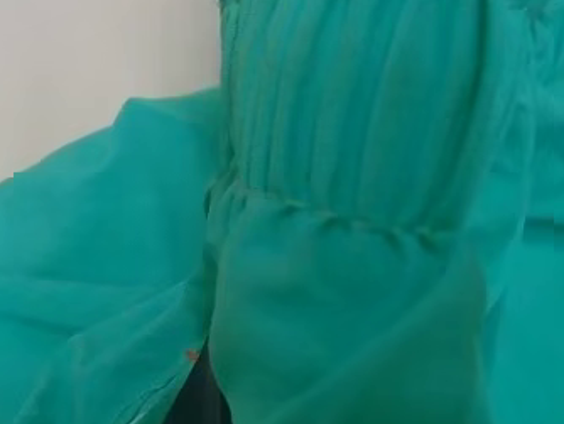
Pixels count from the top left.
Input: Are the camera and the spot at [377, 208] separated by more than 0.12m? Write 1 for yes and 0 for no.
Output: 0
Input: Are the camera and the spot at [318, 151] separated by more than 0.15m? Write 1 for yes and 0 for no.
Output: 0
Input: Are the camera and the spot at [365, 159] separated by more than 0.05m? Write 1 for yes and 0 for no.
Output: 1
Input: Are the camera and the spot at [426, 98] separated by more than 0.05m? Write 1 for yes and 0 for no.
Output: 1
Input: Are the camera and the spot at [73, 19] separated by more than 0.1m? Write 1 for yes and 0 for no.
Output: 1
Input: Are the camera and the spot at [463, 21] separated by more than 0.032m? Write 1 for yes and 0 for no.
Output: 1
